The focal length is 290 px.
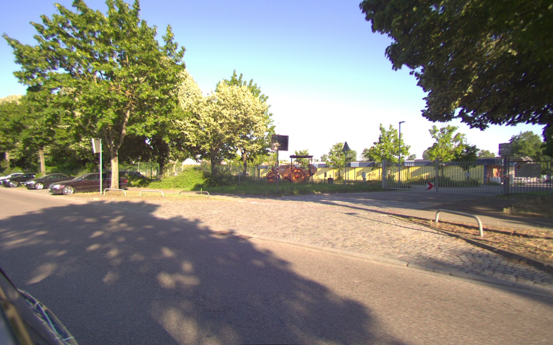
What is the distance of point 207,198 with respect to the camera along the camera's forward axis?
1606 cm

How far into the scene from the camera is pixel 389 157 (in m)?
40.3

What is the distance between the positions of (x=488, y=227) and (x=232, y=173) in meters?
19.9

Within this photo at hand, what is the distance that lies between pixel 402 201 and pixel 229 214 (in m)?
8.78

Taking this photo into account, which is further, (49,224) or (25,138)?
(25,138)

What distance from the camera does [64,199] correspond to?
1852 centimetres

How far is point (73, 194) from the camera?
19.8m

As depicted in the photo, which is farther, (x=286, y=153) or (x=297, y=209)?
(x=286, y=153)

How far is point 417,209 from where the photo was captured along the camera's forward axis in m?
10.9

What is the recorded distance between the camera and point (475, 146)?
35098mm

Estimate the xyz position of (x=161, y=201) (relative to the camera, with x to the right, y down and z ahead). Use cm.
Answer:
(-589, 156, 1525)

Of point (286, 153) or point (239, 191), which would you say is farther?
point (239, 191)

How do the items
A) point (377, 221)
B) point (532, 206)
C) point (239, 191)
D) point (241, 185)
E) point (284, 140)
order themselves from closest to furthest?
point (377, 221), point (532, 206), point (284, 140), point (239, 191), point (241, 185)

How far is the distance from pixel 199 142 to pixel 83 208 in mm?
13001

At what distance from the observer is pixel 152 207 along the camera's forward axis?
517 inches

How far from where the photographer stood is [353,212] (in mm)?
10824

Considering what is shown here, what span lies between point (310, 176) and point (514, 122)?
13743 mm

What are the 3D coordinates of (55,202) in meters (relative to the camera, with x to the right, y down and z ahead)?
(-12.73, 1.77, 16.87)

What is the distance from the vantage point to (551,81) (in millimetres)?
9617

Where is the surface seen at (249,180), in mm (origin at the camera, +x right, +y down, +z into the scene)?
(-2037, 803, 25853)

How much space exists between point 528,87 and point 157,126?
779 inches

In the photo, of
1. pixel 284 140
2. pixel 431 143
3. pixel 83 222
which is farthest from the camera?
pixel 431 143

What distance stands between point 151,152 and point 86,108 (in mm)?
12991
